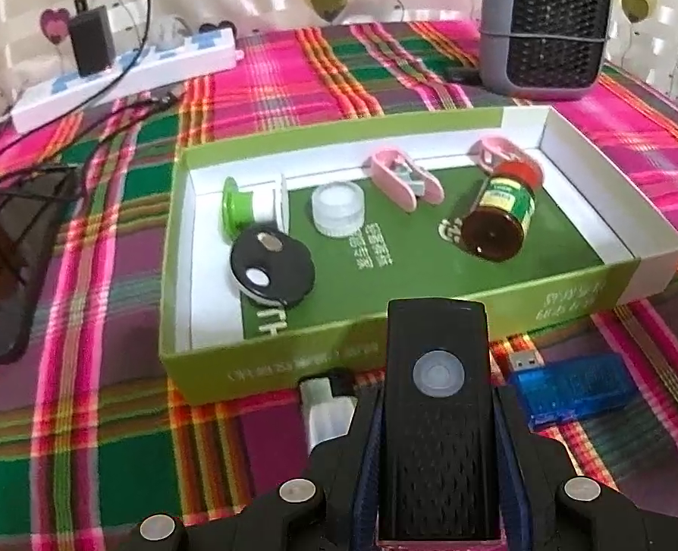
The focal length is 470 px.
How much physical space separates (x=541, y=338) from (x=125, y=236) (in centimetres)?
23.2

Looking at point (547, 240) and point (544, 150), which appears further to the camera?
point (544, 150)

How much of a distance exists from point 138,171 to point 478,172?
23.0cm

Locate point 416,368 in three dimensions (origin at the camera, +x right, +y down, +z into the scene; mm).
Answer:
(18, 22, 109)

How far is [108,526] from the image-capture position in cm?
14.6

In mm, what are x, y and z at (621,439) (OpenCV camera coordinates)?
(111, 67, 155)

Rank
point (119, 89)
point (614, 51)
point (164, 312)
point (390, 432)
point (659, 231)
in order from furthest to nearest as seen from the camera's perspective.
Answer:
point (614, 51) > point (119, 89) > point (659, 231) > point (164, 312) > point (390, 432)

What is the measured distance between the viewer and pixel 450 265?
0.739 feet

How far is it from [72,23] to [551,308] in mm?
485

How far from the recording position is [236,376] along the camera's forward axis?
17.0 cm

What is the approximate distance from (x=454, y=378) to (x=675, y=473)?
4.83 inches

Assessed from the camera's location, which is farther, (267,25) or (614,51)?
(614,51)

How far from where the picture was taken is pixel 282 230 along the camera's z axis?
0.228m

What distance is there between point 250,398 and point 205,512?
5.0cm

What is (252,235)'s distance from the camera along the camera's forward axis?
215 millimetres

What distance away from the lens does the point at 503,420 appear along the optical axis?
95mm

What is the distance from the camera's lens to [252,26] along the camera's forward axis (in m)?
0.504

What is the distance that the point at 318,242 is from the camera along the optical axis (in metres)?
0.241

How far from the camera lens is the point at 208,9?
47.3cm

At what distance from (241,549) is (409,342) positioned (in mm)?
66

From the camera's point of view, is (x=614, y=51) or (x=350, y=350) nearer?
(x=350, y=350)

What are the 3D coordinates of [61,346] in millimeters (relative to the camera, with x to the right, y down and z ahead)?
(-143, 34, 206)

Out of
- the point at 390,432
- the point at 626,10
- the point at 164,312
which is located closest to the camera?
the point at 390,432
